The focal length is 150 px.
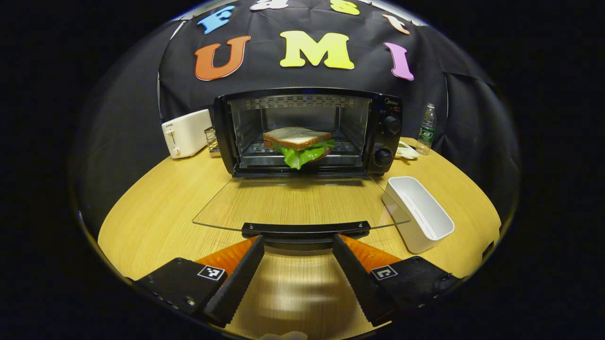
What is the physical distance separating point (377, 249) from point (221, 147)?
0.927 ft

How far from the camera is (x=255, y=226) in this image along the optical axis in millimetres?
148

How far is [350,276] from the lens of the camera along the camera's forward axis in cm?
8.3

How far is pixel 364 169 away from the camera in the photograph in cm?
26.7

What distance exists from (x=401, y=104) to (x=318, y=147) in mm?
175

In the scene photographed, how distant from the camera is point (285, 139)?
0.251 meters

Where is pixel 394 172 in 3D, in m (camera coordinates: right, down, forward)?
(0.219, -0.003, 0.302)

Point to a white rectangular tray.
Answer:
[418, 215]

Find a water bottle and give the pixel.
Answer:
(427, 128)

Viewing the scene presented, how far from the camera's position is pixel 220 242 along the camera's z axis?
16.2 centimetres

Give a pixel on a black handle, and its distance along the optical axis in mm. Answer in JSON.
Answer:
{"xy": [305, 230], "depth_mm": 143}

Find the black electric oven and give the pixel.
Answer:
(301, 114)

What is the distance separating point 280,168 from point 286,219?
0.365 ft

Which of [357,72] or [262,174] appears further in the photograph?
[357,72]

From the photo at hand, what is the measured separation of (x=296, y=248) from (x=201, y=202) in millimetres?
201

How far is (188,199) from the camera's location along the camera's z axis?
23.4 centimetres

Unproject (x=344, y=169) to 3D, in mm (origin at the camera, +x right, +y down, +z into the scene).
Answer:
(82, -8, 270)

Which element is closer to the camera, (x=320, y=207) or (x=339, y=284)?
(x=339, y=284)

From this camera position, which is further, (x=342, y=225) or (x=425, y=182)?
(x=425, y=182)

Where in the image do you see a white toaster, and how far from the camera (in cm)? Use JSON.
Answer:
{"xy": [186, 133], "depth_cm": 35.4}

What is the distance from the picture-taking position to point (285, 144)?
0.244 meters

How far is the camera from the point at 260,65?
1.513 ft
